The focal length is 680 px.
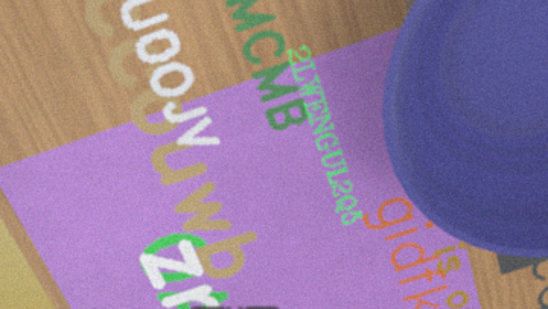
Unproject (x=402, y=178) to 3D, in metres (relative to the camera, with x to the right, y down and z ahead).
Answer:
(0.041, 0.008, 0.222)

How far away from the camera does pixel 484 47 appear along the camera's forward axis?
24.3 centimetres

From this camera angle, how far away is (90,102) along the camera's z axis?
0.239 metres

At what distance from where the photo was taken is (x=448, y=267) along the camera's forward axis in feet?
0.951

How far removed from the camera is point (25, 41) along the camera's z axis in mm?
226

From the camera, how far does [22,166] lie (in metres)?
0.247

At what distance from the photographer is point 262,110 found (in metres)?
0.248

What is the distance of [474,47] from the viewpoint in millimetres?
242

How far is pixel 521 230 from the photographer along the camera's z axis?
24.6 cm

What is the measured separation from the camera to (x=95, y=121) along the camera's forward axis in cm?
24.2
